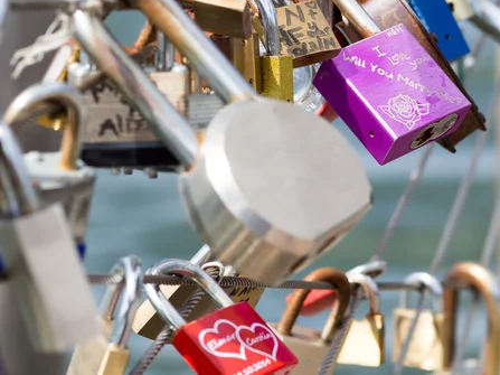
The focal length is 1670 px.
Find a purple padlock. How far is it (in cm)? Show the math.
Location: (392, 94)
Opposite edges: (326, 61), (456, 128)
Size in the image = √((456 - 326)² + (128 - 61)²) = 146 px
True size ≈ 5.1 cm
Distance from the camera = focal length × true size / size in the image = 1670 × 5.1 / 146 = 58.3 cm
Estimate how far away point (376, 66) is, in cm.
57.7
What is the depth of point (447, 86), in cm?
57.8
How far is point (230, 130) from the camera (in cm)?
45.6
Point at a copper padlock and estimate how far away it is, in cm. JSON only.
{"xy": [384, 8], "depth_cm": 61.7}
